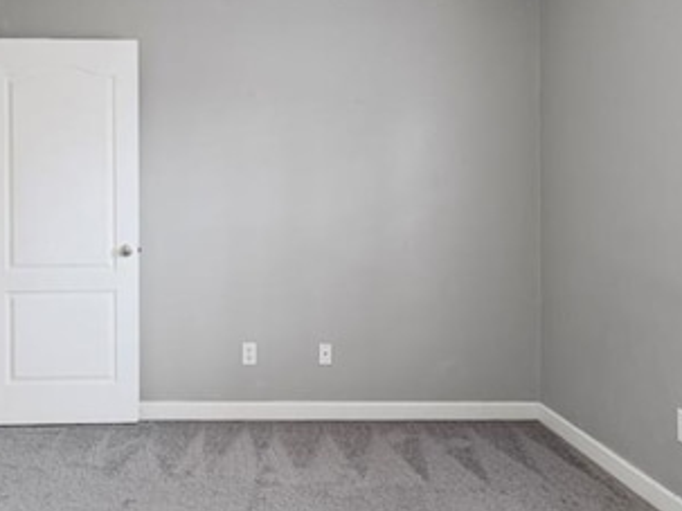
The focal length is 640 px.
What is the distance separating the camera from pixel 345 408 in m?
3.64

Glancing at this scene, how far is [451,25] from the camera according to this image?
11.8 ft

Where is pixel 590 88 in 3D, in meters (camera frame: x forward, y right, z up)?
(3.13, 1.14, 0.78)

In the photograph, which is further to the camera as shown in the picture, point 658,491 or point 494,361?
point 494,361

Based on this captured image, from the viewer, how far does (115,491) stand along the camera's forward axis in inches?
102

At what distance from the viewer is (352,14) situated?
3530 millimetres

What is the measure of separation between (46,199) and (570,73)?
275cm

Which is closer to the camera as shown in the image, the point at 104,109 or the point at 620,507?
the point at 620,507

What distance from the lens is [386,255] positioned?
3.65m

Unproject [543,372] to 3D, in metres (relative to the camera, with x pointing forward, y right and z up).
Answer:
(3.74, 1.08, -0.63)

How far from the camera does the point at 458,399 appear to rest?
3.74 meters

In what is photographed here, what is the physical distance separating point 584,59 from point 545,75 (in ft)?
1.37

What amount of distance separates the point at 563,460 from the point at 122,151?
2.62 metres

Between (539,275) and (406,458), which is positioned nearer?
(406,458)

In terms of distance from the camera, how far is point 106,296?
3.30 m

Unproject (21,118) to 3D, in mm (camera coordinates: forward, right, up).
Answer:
(3158, -1691, 724)

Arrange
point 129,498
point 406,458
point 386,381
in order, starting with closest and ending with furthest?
point 129,498
point 406,458
point 386,381

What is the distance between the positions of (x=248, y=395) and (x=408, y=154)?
5.28 feet

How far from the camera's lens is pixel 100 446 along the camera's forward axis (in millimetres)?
3050

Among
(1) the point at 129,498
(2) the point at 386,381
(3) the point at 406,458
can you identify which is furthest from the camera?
(2) the point at 386,381

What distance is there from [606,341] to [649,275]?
456mm

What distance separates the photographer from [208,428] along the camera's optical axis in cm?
339

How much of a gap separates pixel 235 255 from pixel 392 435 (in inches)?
49.5
